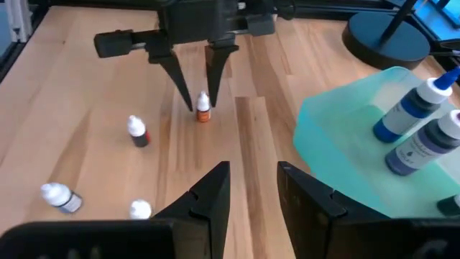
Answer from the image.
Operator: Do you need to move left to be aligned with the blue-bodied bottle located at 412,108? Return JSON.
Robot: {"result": false}
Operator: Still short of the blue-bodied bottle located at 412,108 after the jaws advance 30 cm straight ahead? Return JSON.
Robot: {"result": false}
